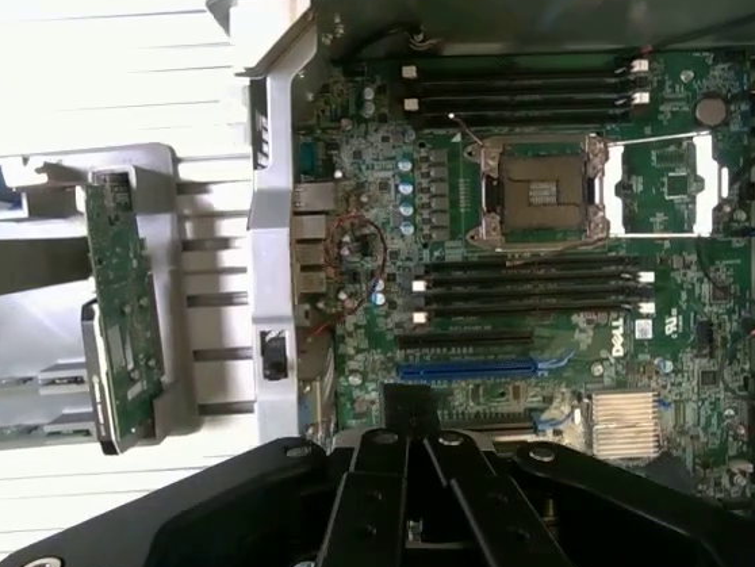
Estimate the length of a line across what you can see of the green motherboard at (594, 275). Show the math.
True size ≈ 28.6 cm
Edges: (326, 277), (749, 274)
Size in pixels = √((749 - 326)² + (277 - 274)²) = 423 px
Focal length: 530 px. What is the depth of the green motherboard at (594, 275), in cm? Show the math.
Distance = focal length × true size / size in pixels = 530 × 28.6 / 423 = 35.8 cm
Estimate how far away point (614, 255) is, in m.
0.355
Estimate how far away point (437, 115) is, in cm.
35.1
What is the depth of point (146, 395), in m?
0.339
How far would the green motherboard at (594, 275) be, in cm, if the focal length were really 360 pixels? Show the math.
Distance = focal length × true size / size in pixels = 360 × 28.6 / 423 = 24.3 cm
